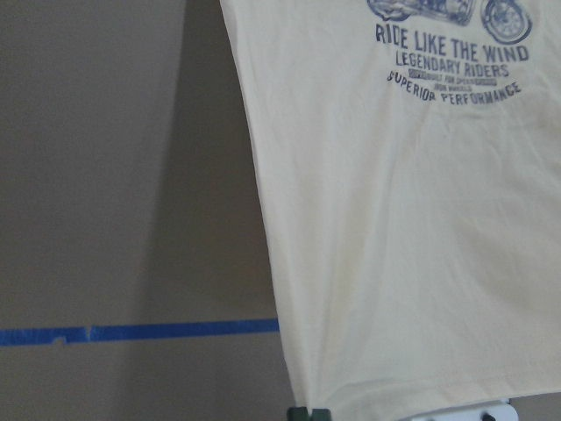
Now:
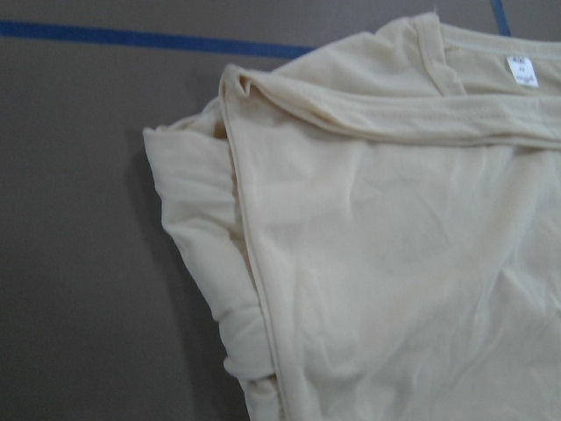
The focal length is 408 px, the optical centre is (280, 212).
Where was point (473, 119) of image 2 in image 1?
out of view
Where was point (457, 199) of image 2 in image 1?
out of view
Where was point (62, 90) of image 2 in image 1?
out of view
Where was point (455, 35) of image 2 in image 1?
out of view
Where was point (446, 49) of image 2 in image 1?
out of view
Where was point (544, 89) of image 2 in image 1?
out of view
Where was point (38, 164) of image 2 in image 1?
out of view
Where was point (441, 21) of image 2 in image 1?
out of view
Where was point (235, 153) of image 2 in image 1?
out of view
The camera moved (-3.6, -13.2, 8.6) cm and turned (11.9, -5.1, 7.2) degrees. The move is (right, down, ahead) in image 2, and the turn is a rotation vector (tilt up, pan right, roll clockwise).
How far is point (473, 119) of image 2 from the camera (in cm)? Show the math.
Same point in image 1: out of view, so can't triangulate
Depth ~ 24.9 cm
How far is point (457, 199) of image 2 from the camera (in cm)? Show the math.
Same point in image 1: out of view, so can't triangulate
Depth ~ 23.2 cm
